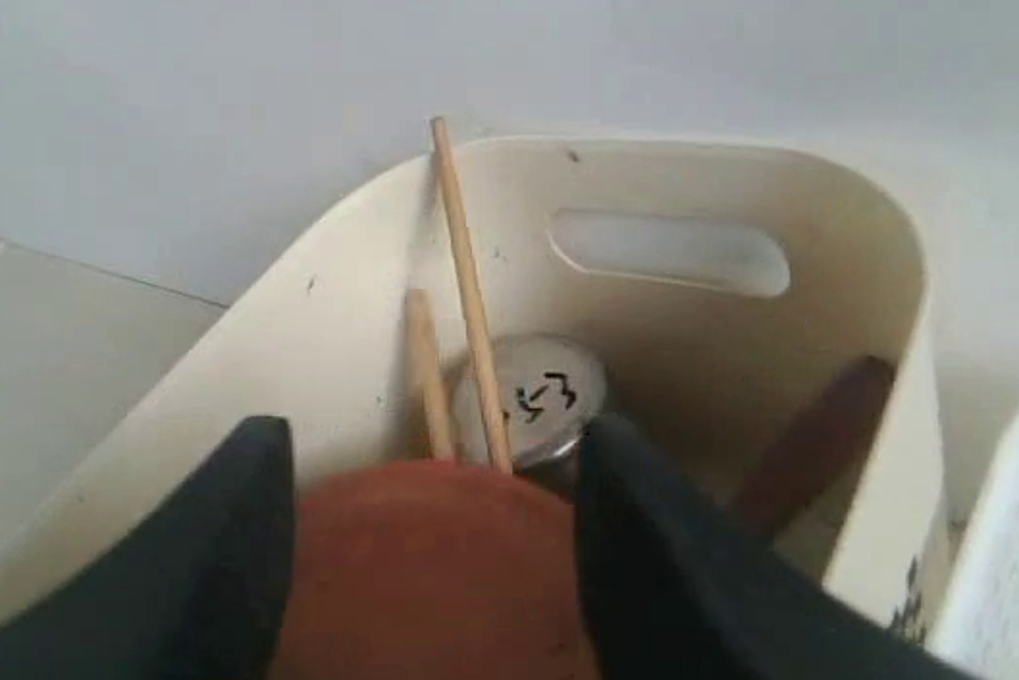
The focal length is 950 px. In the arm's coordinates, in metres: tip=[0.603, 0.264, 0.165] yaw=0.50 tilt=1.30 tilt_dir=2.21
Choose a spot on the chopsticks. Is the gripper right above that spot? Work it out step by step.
Chopsticks: at (469, 280)
Where the gripper would land: below the picture
Offset right in the picture ≈ -0.027 m
Offset up in the picture ≈ 0.138 m
Picture right, in the arm's axes = (cos(yaw), sin(yaw)) = (cos(0.50), sin(0.50)) = (0.878, 0.479)
Picture up, in the arm's axes = (-sin(yaw), cos(yaw)) = (-0.479, 0.878)
Move = offset right · picture right + offset up · picture up = -0.027 · (0.878, 0.479) + 0.138 · (-0.479, 0.878) = (-0.090, 0.108) m
Target = tip + move = (0.603, 0.264) + (-0.090, 0.108) = (0.513, 0.372) m
Length of the move = √((-0.090)² + 0.108²) = 0.141 m
Lined up (within 0.02 m)? 0.141 ≥ 0.02, so no
